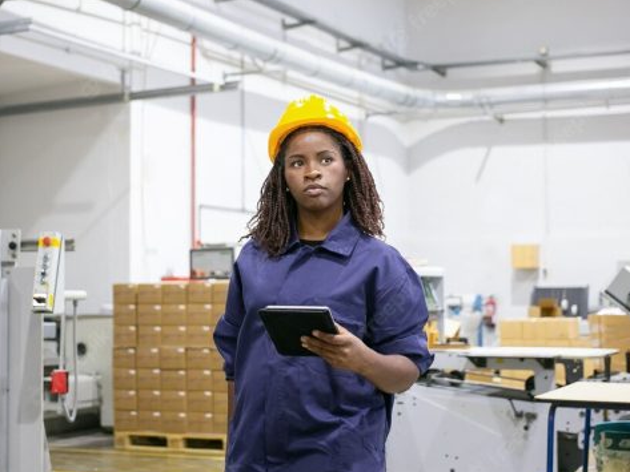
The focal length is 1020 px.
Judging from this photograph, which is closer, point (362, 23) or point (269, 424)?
point (269, 424)

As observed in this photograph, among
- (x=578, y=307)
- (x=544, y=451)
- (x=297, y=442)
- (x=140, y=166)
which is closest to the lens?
(x=297, y=442)

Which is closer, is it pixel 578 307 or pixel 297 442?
pixel 297 442

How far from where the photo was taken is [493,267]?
1276 centimetres

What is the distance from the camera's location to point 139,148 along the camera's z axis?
351 inches

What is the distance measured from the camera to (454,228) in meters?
13.1

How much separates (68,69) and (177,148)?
1.37 m

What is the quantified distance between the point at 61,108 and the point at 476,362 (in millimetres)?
5091

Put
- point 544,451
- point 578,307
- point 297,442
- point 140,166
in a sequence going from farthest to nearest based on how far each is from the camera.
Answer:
1. point 578,307
2. point 140,166
3. point 544,451
4. point 297,442

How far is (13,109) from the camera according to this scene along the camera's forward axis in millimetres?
9383

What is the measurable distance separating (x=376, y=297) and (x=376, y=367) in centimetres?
15

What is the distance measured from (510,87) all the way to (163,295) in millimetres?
6370

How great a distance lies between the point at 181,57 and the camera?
9.36m

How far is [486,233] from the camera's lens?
42.3 ft

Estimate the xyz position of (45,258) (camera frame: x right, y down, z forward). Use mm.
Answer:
(-1002, 84, 3817)

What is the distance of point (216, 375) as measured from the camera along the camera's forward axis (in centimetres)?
794

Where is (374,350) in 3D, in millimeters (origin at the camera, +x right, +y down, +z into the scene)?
(106, 202, 1819)

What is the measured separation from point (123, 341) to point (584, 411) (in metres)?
4.12

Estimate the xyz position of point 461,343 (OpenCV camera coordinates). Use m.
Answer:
(0.97, 0.72, 6.85)

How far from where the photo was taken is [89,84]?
29.5ft

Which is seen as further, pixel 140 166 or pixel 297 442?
pixel 140 166

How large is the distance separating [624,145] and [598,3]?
1.80 meters

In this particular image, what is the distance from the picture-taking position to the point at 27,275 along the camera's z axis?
336 cm
